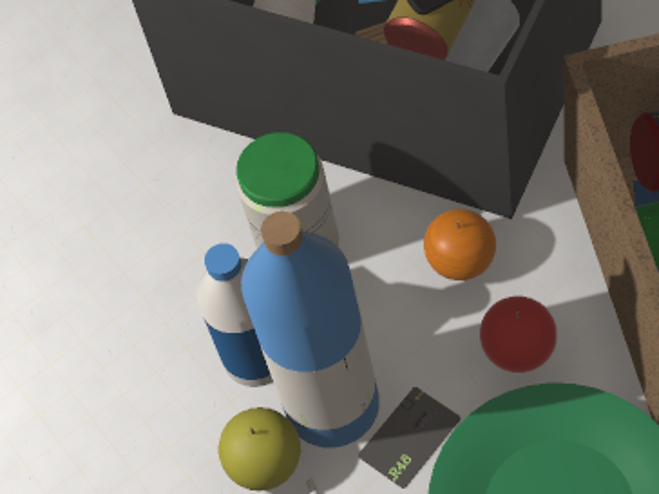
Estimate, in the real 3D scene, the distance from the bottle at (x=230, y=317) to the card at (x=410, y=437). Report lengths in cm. Somewhere around 20 centimetres.
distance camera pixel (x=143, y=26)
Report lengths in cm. Roughly 150 centimetres.
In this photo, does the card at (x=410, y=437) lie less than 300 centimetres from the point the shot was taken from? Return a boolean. True
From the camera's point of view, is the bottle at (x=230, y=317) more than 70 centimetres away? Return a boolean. True
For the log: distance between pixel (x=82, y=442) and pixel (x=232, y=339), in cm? Approximately 19 centimetres.
